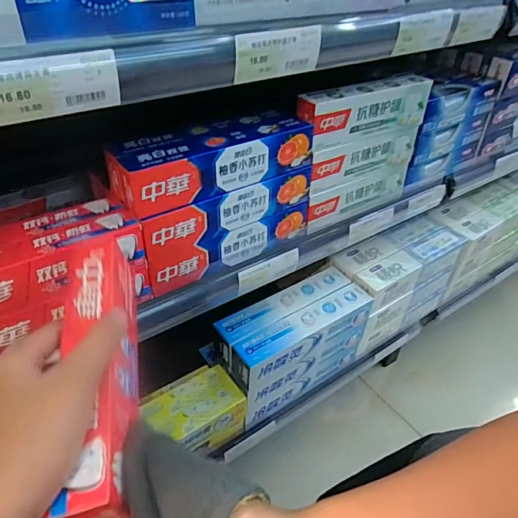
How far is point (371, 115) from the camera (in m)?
0.514
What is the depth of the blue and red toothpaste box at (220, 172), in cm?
44.5
